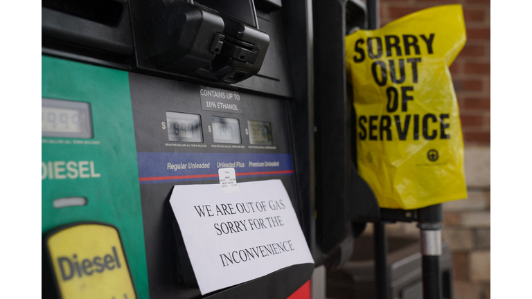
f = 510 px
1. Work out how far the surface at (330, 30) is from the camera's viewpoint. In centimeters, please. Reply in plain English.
Somewhere near 129.1 cm.
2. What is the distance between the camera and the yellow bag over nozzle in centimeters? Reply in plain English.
123.4 cm.
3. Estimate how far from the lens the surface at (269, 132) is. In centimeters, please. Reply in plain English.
Maybe 111.6 cm.
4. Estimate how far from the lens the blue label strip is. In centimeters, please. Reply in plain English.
Estimated at 95.2 cm.
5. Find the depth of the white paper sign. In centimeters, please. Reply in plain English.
Its depth is about 92.0 cm.
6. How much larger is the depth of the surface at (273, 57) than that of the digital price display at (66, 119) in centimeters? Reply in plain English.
Estimated 38.7 cm.
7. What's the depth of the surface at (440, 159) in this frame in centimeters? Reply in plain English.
The depth is 122.3 cm.
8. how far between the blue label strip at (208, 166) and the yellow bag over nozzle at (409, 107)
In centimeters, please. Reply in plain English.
~54.7 cm
